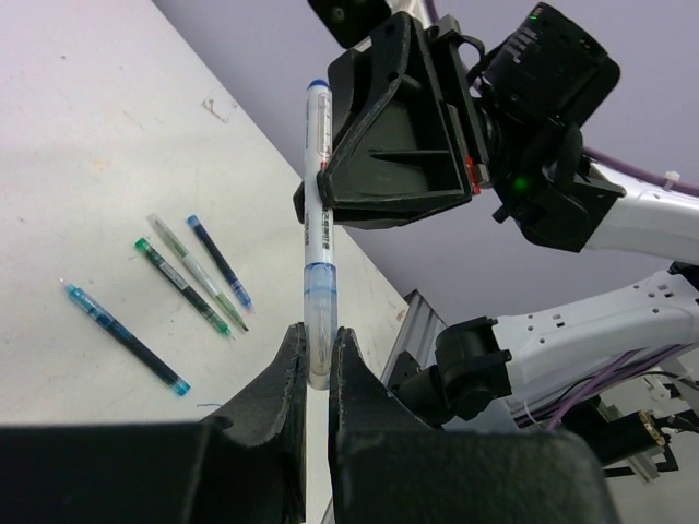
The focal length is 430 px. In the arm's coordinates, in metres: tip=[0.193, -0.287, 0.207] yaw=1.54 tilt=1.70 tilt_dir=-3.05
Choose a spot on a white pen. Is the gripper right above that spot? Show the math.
White pen: pixel (319, 272)
Where the gripper would land: (92, 517)
Offset right in the picture ~ -0.016 m (as if seen from straight overhead; perspective puts the point's pixel right of the landing spot)
Offset up in the picture ~ 0.011 m
Picture right, in the arm's axes = (cos(yaw), sin(yaw)) = (cos(1.54), sin(1.54)) = (0.031, 1.000)
Picture up, in the arm's axes = (-sin(yaw), cos(yaw)) = (-1.000, 0.031)
Move = offset right * picture right + offset up * picture up = -0.016 * (0.031, 1.000) + 0.011 * (-1.000, 0.031) = (-0.011, -0.016) m
Target = tip + move = (0.193, -0.287) + (-0.011, -0.016) = (0.182, -0.303) m
Length of the move = sqrt((-0.011)**2 + (-0.016)**2) = 0.019 m
Lined up (within 0.02 m)? 0.019 < 0.02, so yes
